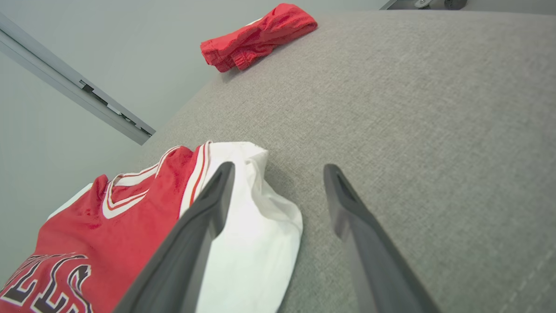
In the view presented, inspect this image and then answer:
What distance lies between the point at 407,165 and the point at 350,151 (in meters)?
0.034

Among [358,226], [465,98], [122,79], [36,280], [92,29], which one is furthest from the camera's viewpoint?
[122,79]

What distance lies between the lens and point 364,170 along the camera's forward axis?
0.133 meters

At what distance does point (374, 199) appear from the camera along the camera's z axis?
121 mm

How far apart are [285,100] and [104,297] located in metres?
0.220

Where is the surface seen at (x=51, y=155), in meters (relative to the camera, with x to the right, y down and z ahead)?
(-0.609, -0.004, 0.600)

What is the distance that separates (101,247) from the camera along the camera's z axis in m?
0.222

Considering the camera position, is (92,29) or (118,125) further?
(118,125)

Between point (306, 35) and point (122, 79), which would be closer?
point (306, 35)

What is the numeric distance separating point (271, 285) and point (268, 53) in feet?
0.935

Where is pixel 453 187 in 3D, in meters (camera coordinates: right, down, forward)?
(0.083, 0.015, 0.105)

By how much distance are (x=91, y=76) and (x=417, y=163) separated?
2.393 feet

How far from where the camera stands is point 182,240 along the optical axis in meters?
0.068

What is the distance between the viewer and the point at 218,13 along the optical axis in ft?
2.018

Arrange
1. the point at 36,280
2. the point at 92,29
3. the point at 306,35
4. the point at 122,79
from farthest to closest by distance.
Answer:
the point at 122,79
the point at 92,29
the point at 306,35
the point at 36,280

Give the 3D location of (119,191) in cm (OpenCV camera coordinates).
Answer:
(-19.9, 4.4, 28.5)

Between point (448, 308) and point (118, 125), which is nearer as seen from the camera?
point (448, 308)

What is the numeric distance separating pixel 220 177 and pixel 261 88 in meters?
0.183

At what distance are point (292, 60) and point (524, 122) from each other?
21.1cm

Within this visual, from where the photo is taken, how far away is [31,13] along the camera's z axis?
463mm

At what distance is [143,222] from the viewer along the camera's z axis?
0.206 m

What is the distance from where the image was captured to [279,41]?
0.305m

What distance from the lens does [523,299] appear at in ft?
0.238
